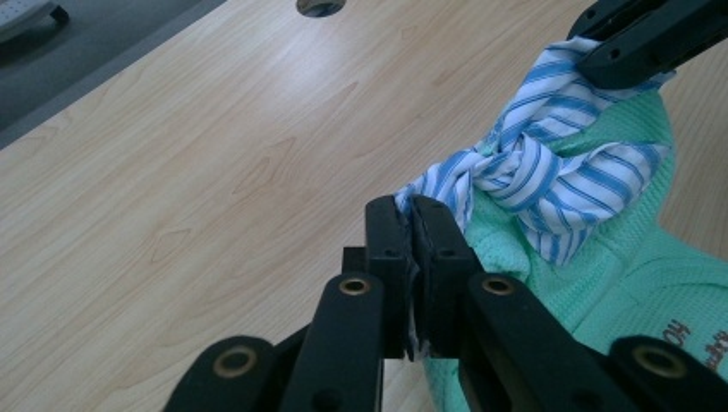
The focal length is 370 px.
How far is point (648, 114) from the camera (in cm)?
11.9
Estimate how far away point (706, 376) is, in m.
0.051
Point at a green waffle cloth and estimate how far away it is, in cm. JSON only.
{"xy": [641, 285], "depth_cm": 20.3}
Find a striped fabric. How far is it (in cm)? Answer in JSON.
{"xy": [562, 193], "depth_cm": 11.4}
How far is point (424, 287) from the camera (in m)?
0.081
